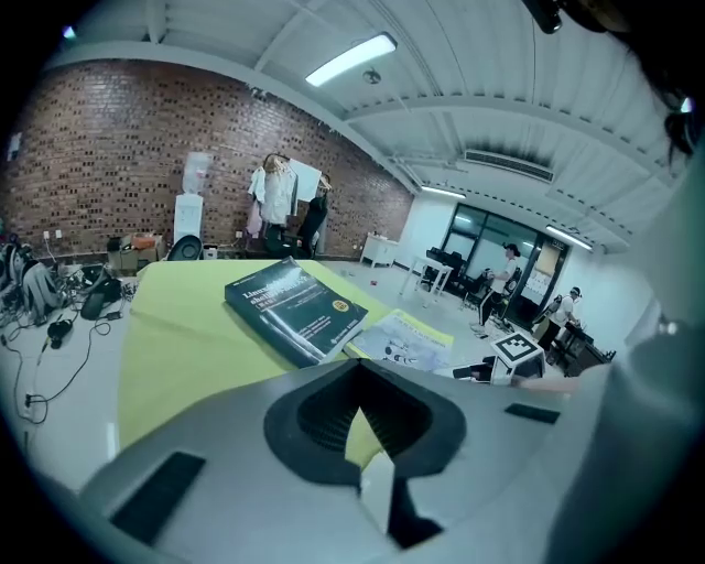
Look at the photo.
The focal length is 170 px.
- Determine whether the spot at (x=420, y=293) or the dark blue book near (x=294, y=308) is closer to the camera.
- The dark blue book near (x=294, y=308)
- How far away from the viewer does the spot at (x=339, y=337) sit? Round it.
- Approx. 0.3 m
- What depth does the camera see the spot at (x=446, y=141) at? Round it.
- Approx. 2.2 m
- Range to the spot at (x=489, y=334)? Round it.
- Approx. 2.6 m
